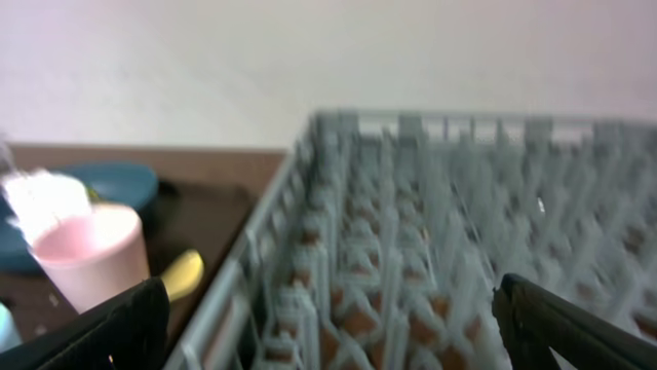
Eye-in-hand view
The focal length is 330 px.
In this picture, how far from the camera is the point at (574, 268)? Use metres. 0.318 metres
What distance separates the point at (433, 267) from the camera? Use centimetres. 33.2 centimetres
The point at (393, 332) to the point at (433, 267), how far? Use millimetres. 92 millimetres
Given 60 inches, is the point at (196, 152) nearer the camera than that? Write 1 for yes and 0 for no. 1
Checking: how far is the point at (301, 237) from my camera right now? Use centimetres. 39.0 centimetres
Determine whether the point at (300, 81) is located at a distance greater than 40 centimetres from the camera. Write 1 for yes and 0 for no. 1
